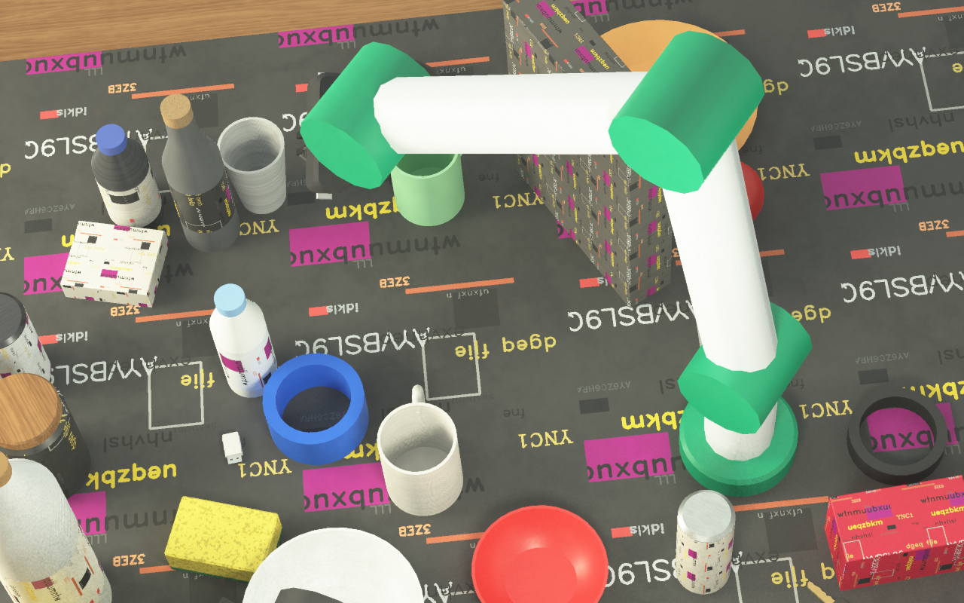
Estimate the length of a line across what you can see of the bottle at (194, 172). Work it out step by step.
Physical span: about 5.8 cm
Edges: (168, 181), (223, 163)
Span in pixels = sqrt((223 - 168)^2 + (181 - 163)^2) = 58 px
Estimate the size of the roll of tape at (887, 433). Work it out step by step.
Physical span: about 9.5 cm
Edges: (848, 422), (943, 449)
Span in pixels = sqrt((943 - 848)^2 + (449 - 422)^2) = 99 px
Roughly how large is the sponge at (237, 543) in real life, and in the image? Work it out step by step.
Physical span: about 10.2 cm
Edges: (172, 531), (273, 550)
Span in pixels = sqrt((273 - 172)^2 + (550 - 531)^2) = 103 px
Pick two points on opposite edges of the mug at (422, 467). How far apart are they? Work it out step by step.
Physical span: about 11.6 cm
Edges: (409, 403), (433, 514)
Span in pixels = sqrt((433 - 409)^2 + (514 - 403)^2) = 114 px
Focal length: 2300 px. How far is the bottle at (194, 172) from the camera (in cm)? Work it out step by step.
Depth = focal length * physical span / span in pixels = 2300 * 5.8 / 58 = 230.0 cm
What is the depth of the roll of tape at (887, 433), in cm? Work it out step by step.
Depth = focal length * physical span / span in pixels = 2300 * 9.5 / 99 = 220.7 cm
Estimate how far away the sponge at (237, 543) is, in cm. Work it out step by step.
Depth = focal length * physical span / span in pixels = 2300 * 10.2 / 103 = 227.8 cm
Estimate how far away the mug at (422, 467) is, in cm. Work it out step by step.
Depth = focal length * physical span / span in pixels = 2300 * 11.6 / 114 = 234.0 cm
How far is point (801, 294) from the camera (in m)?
2.375
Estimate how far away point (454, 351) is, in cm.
236.5
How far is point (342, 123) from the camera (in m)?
1.996
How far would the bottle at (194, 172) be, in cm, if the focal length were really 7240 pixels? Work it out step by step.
Depth = focal length * physical span / span in pixels = 7240 * 5.8 / 58 = 724.0 cm
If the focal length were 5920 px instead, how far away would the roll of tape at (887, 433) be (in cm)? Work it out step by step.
Depth = focal length * physical span / span in pixels = 5920 * 9.5 / 99 = 568.1 cm
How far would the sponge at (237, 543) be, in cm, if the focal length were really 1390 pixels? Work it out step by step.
Depth = focal length * physical span / span in pixels = 1390 * 10.2 / 103 = 137.7 cm
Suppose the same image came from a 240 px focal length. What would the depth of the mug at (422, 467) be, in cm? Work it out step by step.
Depth = focal length * physical span / span in pixels = 240 * 11.6 / 114 = 24.4 cm
